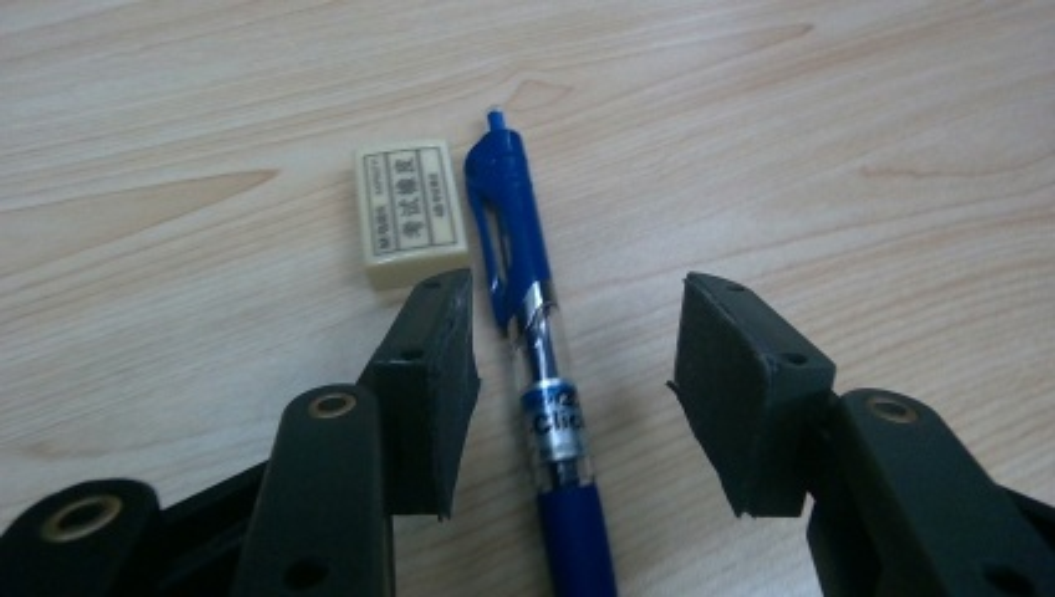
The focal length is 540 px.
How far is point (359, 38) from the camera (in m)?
0.159
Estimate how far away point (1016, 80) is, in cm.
17.8
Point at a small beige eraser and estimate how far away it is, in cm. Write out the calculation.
Pixel: (416, 247)
Opposite edges: (360, 221), (459, 204)
Span in pixels = √((459 − 360)² + (221 − 204)²) = 100 px
Actual span ≈ 2.1 cm
Depth = focal length × actual span / span in pixels = 540 × 2.1 / 100 = 11.3 cm
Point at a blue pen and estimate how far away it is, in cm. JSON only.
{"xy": [496, 160], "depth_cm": 13.0}
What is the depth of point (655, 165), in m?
0.147
